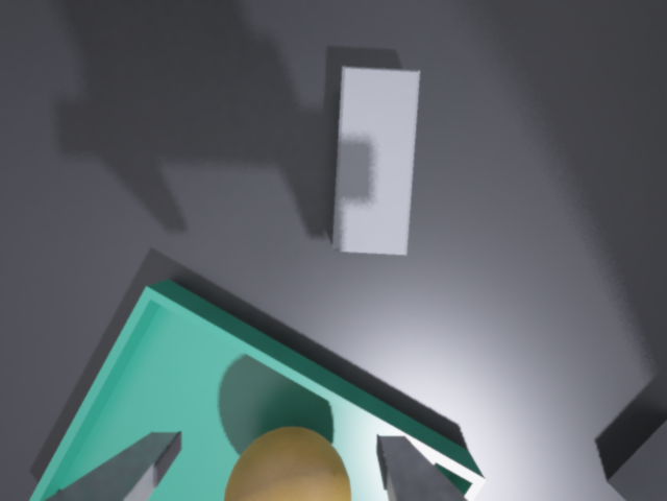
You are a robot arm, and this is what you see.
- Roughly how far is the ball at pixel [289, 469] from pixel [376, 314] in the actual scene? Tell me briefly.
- About 73mm apart.
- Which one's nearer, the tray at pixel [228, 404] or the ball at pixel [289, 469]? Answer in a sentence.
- It's the ball.
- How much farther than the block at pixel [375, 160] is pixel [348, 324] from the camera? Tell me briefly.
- 27mm.
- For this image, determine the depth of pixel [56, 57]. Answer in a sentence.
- Its depth is about 159mm.
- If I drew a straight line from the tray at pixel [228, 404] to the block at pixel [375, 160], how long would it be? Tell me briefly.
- approx 131mm
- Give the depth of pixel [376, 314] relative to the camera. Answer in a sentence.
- I'd say 168mm.
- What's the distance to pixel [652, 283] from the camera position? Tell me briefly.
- Depth: 165mm.
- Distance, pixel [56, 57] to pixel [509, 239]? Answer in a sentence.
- The distance is about 222mm.
